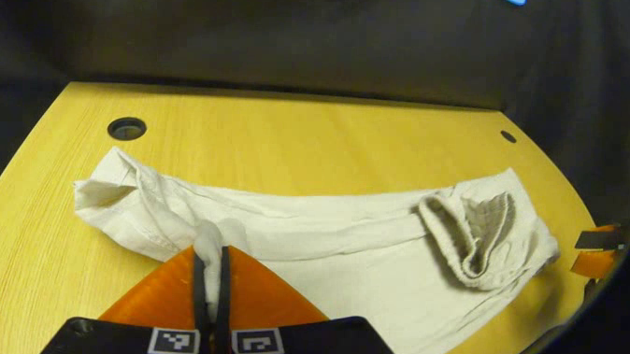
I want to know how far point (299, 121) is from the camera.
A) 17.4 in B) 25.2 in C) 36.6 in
A)
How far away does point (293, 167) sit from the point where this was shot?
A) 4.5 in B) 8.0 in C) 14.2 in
C)
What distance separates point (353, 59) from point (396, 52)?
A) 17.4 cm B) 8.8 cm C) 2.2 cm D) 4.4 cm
B)
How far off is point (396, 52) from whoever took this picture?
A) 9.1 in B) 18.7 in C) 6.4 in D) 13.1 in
B)
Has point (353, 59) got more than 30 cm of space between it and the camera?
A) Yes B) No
A)
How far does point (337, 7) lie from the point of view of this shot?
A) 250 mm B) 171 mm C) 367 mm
C)
